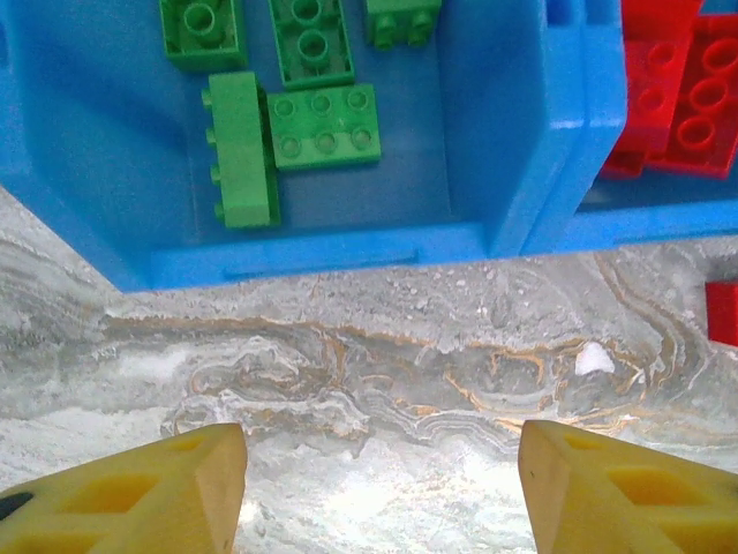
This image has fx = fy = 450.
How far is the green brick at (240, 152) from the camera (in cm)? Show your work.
True size ≈ 6.3 cm
Endpoints: (231, 73), (250, 226)
Size in pixels = sqrt((250 - 231)^2 + (226 - 73)^2) = 154 px
Depth = focal length * true size / size in pixels = 450 * 6.3 / 154 = 18.4 cm
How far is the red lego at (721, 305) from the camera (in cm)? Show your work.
True size ≈ 3.1 cm
Endpoints: (721, 283), (721, 342)
Size in pixels = 342 - 283 = 59 px
Depth = focal length * true size / size in pixels = 450 * 3.1 / 59 = 23.6 cm
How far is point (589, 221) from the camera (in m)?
0.175
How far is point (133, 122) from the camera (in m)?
0.168
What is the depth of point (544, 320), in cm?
23.5
